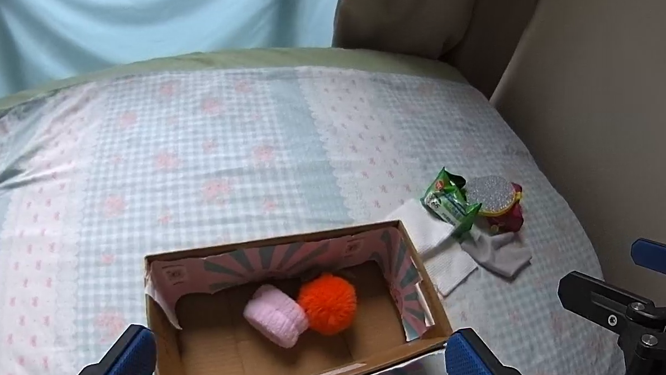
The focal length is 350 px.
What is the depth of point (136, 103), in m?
0.62
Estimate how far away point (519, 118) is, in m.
0.89
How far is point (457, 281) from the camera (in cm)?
50.2
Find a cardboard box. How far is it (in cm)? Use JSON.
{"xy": [217, 364], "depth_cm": 39.1}
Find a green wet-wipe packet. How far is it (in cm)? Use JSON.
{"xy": [443, 198], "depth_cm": 53.3}
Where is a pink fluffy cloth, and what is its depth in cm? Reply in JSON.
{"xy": [269, 312], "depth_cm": 39.5}
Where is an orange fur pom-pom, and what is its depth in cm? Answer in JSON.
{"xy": [328, 302], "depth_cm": 39.6}
